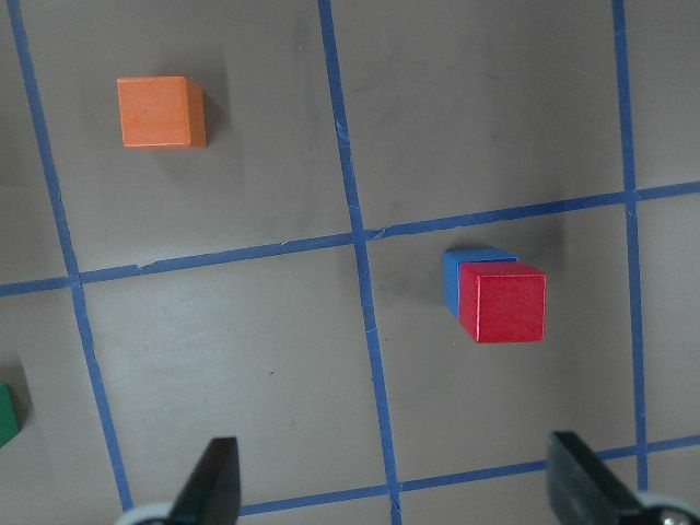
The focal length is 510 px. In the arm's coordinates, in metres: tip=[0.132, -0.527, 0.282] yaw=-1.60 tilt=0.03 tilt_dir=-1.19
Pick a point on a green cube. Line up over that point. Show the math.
Green cube: pixel (8, 418)
Spot straight below the gripper: (356, 297)
Offset right in the picture: about -0.306 m
Offset up in the picture: about -0.098 m
Picture right, in the arm's axes = (cos(yaw), sin(yaw)) = (cos(-1.60), sin(-1.60)) = (-0.029, -1.000)
Picture up, in the arm's axes = (-sin(yaw), cos(yaw)) = (1.000, -0.029)
Move = offset right * picture right + offset up * picture up = -0.306 * (-0.029, -1.000) + (-0.098) * (1.000, -0.029) = (-0.089, 0.309) m
Goal = tip + move = (0.132, -0.527) + (-0.089, 0.309) = (0.043, -0.218) m
Distance to move = sqrt((-0.089)^2 + 0.309^2) = 0.322 m
Lined up already (within 0.02 m)? 0.322 >= 0.02, so no
